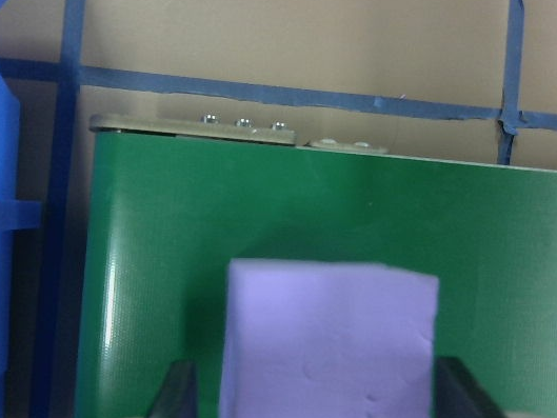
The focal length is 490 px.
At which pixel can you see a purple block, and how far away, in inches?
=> (326, 356), 6.0 inches
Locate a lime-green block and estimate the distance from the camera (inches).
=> lime-green block not found
